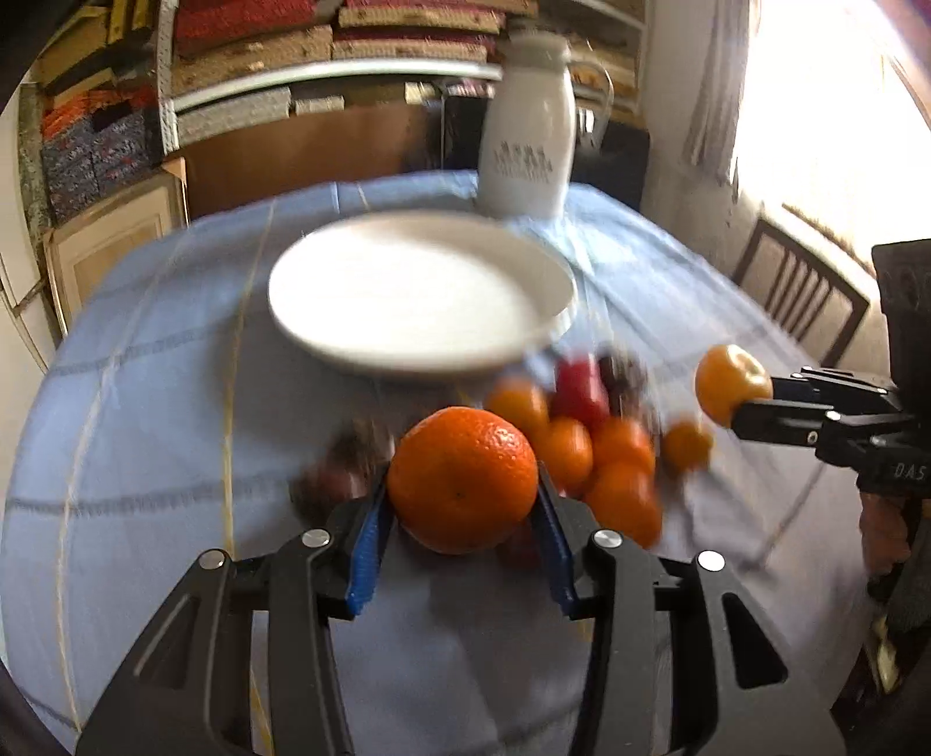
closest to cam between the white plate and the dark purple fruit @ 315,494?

dark purple fruit

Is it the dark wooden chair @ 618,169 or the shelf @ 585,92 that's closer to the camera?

shelf

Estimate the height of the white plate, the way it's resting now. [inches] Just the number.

1.5

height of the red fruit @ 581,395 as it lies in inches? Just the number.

1.3

